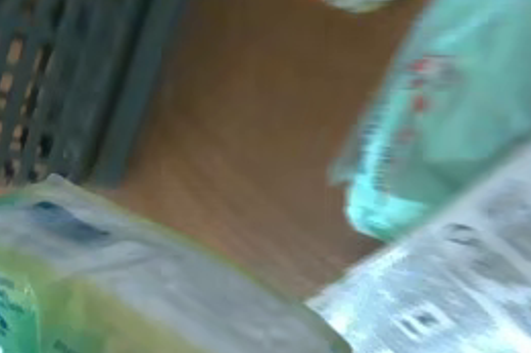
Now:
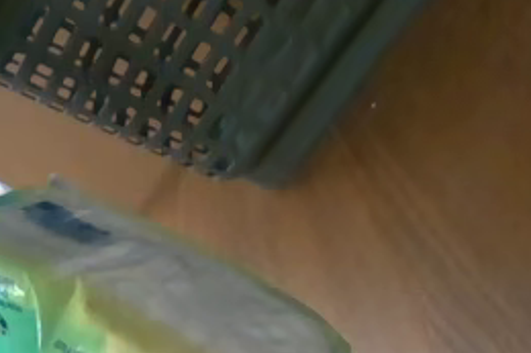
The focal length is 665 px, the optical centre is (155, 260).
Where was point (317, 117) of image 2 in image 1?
[130, 114]
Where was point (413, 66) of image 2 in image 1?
[189, 48]
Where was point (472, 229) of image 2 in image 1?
[249, 165]
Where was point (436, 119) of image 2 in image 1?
[211, 87]
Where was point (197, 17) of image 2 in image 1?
out of view
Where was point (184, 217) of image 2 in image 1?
hidden
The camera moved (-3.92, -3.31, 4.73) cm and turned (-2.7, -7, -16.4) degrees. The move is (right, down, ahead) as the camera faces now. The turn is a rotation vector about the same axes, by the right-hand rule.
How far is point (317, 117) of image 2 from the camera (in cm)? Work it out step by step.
Same point in image 1: (130, 114)
Lens distortion: small
With the camera's turn undone = (130, 114) rotated by (2.7, 7, 16.4) degrees = (258, 91)
Parallax in x = 258 - 317 = -59 px
Pixels from centre = 258 - 155 = 103 px
Depth = (focal length * move right - pixels from centre * move ahead) / parallax = (665 * (-3.92) - 103 * 4.73) / (-59) = (-2606.8 - 487.19) / (-59) = -3093.99 / (-59) = 52.4 cm
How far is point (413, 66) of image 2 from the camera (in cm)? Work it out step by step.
Same point in image 1: (189, 48)
Lens distortion: small
With the camera's turn undone = (189, 48) rotated by (2.7, 7, 16.4) degrees = (337, 40)
Parallax in x = 337 - 413 = -76 px
Pixels from centre = 337 - 155 = 182 px
Depth = (focal length * move right - pixels from centre * move ahead) / parallax = (665 * (-3.92) - 182 * 4.73) / (-76) = (-2606.8 - 860.86) / (-76) = -3467.66 / (-76) = 45.6 cm
